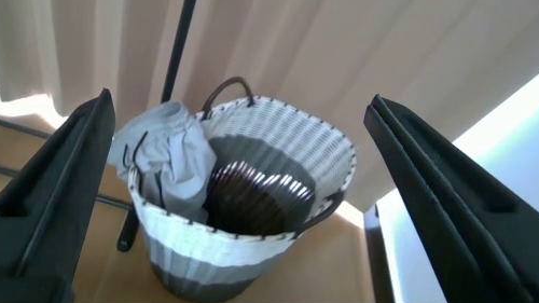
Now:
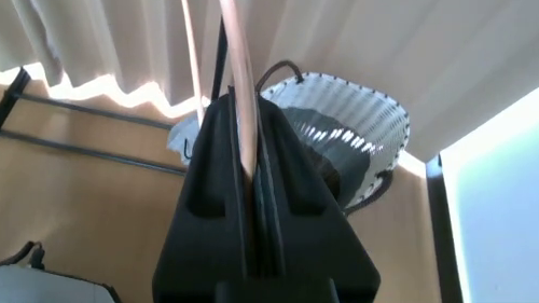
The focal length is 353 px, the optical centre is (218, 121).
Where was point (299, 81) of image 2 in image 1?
[250, 104]
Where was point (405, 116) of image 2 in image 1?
[351, 148]
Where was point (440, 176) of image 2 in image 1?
[378, 228]
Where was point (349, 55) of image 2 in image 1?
[299, 88]
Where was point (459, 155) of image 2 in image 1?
[395, 205]
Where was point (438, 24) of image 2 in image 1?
[379, 63]
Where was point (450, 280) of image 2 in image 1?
out of view
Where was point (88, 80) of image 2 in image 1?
[22, 96]
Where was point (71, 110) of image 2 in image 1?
out of view
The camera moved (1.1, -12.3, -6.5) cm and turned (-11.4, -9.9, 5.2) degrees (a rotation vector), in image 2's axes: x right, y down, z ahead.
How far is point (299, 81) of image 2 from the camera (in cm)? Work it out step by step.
Match in image 1: (250, 104)
Lens distortion: small
Corrected for the turn = (250, 104) rotated by (11.4, 9.9, -5.2) degrees = (310, 24)
Disparity in y = 24 - 81 = -57 px
Pixels from centre = 24 - 121 = -97 px
Depth = (focal length · move down - pixels from centre · move ahead) / disparity = (353 · (-12.3) - (-97) · (-6.5)) / (-57) = (-4341.9 - 630.5) / (-57) = -4972.4 / (-57) = 87.2 cm
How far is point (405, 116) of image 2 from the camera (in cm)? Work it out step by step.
Match in image 1: (351, 148)
Lens distortion: small
Corrected for the turn = (351, 148) rotated by (11.4, 9.9, -5.2) degrees = (427, 60)
Disparity in y = 60 - 116 = -56 px
Pixels from centre = 60 - 121 = -61 px
Depth = (focal length · move down - pixels from centre · move ahead) / disparity = (353 · (-12.3) - (-61) · (-6.5)) / (-56) = (-4341.9 - 396.5) / (-56) = -4738.4 / (-56) = 84.6 cm
